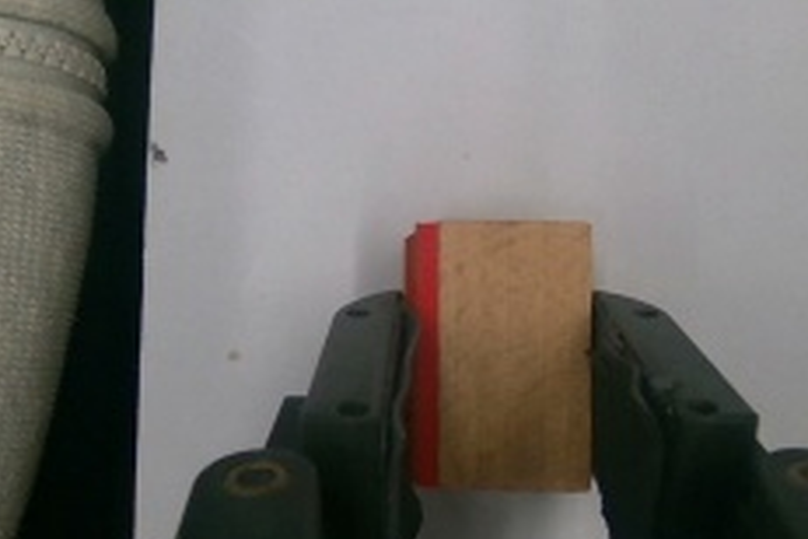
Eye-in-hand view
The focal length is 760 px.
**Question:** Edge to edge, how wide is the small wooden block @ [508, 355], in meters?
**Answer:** 0.019 meters

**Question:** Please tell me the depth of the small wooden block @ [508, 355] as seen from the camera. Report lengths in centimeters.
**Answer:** 8.3 centimeters

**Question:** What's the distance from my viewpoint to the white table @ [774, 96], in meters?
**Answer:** 0.118 meters

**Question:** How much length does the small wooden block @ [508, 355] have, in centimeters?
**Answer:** 2.9 centimeters

